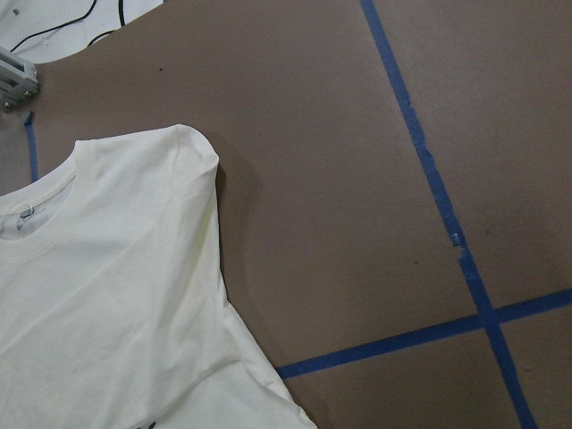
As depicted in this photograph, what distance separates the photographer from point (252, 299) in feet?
1.157

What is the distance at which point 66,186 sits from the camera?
1.475 feet

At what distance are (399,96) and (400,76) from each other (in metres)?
0.018

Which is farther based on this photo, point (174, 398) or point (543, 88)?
point (174, 398)

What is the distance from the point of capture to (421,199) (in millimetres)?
320

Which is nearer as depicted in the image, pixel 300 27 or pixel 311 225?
pixel 311 225

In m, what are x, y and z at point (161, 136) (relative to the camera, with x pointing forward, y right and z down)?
(0.417, -0.127, -0.078)

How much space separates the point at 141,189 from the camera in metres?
0.416

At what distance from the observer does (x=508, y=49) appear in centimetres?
32.0

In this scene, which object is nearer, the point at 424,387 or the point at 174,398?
the point at 424,387

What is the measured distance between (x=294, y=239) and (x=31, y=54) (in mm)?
609

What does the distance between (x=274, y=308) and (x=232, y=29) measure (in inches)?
10.93

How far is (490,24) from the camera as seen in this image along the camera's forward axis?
0.329 metres

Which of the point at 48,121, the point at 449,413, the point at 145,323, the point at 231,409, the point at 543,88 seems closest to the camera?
the point at 449,413

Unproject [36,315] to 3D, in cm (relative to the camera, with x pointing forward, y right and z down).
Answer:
(42.8, -26.1, 10.6)

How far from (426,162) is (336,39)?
142 mm

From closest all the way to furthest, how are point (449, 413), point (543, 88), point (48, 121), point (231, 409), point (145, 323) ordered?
1. point (449, 413)
2. point (543, 88)
3. point (231, 409)
4. point (145, 323)
5. point (48, 121)

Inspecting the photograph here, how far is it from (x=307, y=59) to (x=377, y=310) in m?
0.230

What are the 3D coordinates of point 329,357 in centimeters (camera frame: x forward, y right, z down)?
(32.0, 3.3, 11.2)

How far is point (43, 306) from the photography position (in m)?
0.428

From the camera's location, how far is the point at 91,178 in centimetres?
44.0

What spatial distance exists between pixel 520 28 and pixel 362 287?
0.236 metres

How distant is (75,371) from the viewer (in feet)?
1.301
